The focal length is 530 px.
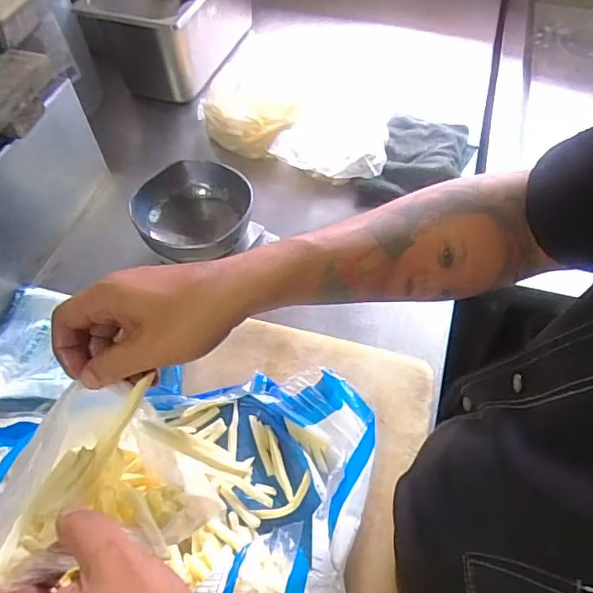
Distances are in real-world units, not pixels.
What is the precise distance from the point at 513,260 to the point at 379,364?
0.765ft

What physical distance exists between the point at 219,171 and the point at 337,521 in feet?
1.479

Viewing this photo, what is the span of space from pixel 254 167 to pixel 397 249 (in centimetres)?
48.1

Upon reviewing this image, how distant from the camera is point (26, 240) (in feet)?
2.076

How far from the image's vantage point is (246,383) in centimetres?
54.0

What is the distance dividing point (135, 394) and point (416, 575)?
0.234 m

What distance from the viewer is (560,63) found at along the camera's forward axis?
3.060ft

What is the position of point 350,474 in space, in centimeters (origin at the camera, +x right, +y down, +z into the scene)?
(4.6, 15.0, 44.4)

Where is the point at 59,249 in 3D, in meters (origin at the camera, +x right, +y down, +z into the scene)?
(-0.305, -0.061, 0.679)

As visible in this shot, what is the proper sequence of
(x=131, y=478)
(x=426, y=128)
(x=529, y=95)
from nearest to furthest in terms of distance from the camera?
(x=131, y=478) → (x=426, y=128) → (x=529, y=95)

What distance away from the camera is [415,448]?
1.705ft

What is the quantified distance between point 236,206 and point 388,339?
0.858ft

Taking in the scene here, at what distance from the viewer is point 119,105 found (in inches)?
33.70

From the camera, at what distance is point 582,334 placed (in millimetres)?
281

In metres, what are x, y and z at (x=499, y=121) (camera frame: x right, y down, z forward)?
(0.395, -0.341, 1.028)

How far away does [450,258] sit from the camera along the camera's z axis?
36.5 centimetres

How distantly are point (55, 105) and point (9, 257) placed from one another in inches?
7.87

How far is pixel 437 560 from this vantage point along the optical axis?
1.132ft

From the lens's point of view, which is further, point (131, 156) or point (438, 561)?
point (131, 156)

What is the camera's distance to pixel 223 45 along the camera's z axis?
900 mm

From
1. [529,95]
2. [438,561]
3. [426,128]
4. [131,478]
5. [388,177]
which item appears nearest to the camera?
[438,561]

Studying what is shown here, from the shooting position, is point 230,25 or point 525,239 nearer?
point 525,239

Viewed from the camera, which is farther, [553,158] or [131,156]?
[131,156]
